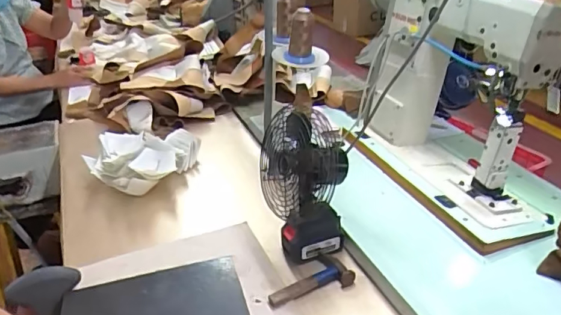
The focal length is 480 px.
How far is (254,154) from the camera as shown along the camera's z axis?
1326 millimetres

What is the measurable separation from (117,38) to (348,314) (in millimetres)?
1681

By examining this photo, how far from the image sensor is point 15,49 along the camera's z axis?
173.8 cm

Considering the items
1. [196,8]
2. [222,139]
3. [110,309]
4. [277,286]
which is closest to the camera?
[110,309]

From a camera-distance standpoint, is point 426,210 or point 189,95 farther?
point 189,95

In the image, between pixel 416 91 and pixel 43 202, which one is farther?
pixel 43 202

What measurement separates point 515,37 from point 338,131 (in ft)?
1.676

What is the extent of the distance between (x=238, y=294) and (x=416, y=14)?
75.6cm

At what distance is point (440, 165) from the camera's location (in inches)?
46.36

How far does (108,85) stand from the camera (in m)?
1.501

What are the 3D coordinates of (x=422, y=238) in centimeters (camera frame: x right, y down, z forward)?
(28.6, 16.4, 97.6)

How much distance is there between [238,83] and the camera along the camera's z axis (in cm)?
156.3

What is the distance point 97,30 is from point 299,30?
146.0cm

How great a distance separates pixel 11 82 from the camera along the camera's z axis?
1.737 metres

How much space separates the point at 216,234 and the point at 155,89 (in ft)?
1.867

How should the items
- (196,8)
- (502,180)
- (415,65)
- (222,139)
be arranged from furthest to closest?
(196,8) > (222,139) > (415,65) > (502,180)

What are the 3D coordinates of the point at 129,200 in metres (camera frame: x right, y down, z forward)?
(-0.350, 0.100, 1.122)

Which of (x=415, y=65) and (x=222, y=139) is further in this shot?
(x=222, y=139)

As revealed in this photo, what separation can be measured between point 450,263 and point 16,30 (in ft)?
5.418

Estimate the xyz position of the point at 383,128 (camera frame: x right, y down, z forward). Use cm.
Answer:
(26.3, -7.5, 123.9)

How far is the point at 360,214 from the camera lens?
1017mm

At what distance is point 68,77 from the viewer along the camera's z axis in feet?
5.786

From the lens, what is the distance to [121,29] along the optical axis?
2.089 meters
